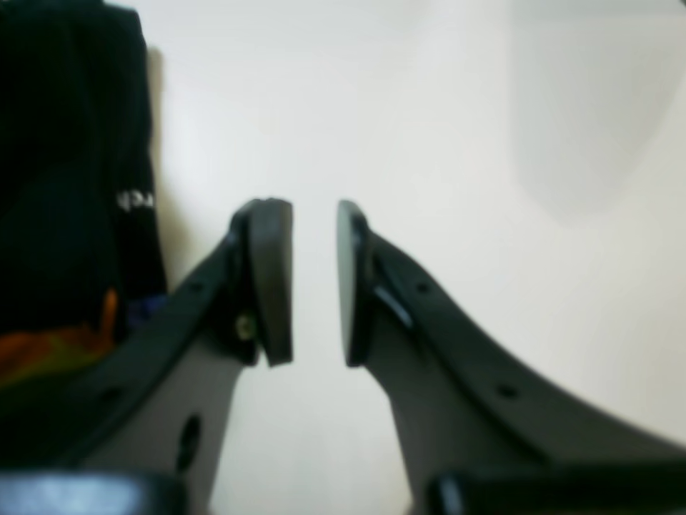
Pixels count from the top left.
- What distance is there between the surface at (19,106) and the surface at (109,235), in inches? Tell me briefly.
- Straight-line distance, the surface at (19,106) to the surface at (109,235): 3in.
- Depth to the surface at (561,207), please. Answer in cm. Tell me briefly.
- The camera sees the surface at (561,207) at a depth of 25cm.
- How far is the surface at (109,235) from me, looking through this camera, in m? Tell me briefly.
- The estimated depth of the surface at (109,235) from the camera is 0.18m.
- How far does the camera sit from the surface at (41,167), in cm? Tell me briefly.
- In this image, the depth of the surface at (41,167) is roughly 18cm.
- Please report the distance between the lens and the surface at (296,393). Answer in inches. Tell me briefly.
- The surface at (296,393) is at a depth of 7in.
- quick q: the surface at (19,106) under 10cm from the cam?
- No
